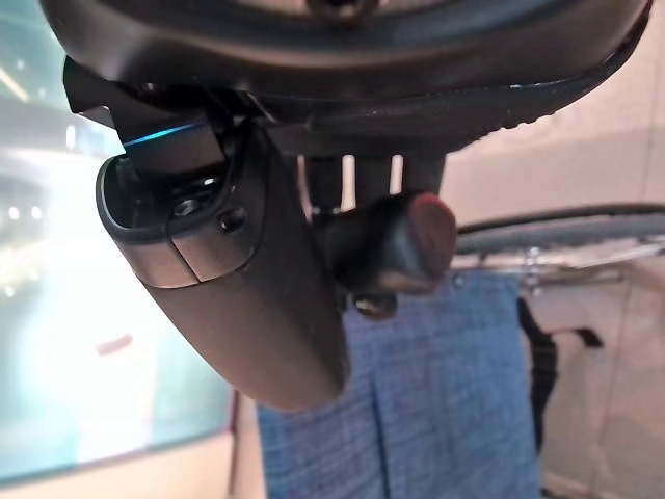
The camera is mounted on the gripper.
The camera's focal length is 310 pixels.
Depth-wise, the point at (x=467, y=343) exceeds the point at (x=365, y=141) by 212mm.
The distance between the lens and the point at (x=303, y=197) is 128mm.
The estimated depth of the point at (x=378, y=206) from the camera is 111mm.
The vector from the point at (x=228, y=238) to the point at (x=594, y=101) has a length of 853mm.
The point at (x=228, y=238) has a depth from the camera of 55mm.
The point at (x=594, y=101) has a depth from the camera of 631mm.
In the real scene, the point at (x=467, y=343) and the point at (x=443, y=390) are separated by 54mm, point to point.
